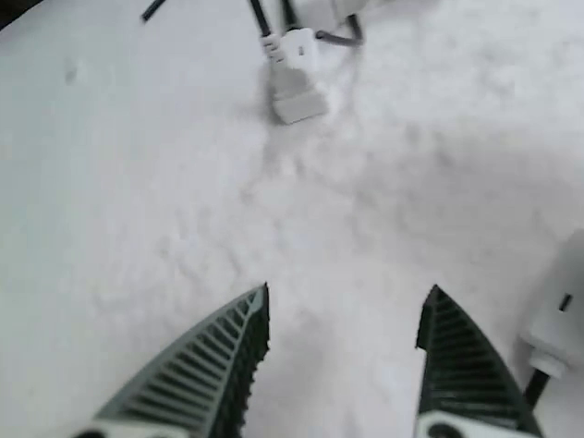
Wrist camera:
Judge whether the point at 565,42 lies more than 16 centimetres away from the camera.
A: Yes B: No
A

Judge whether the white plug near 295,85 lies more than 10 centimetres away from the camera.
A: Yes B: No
A

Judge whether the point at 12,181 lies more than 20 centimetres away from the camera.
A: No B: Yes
B

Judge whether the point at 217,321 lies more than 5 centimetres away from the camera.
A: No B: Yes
B

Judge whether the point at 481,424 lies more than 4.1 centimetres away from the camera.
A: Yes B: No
A

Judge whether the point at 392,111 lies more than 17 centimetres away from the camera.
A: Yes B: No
A

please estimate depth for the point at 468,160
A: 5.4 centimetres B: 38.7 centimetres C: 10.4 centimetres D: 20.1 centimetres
D

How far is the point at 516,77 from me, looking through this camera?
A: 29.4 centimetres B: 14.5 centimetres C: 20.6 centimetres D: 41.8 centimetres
C

